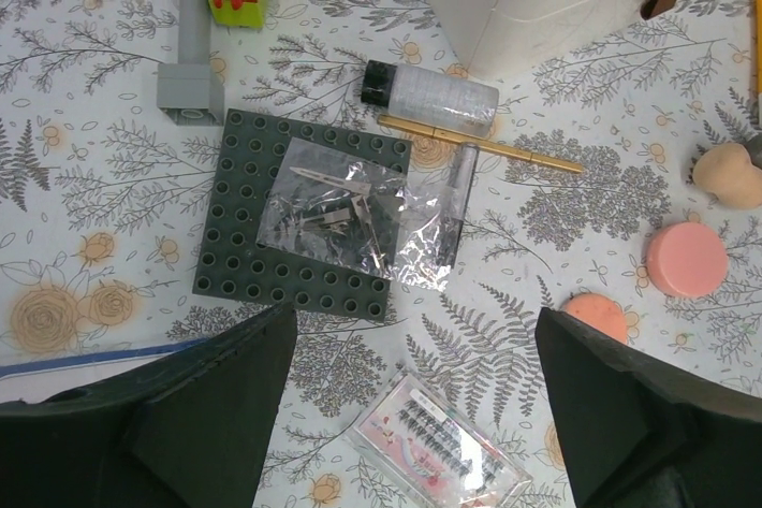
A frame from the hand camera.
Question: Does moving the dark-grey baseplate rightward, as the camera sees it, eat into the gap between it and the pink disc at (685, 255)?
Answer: Yes.

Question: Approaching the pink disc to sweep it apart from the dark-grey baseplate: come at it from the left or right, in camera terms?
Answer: Left.

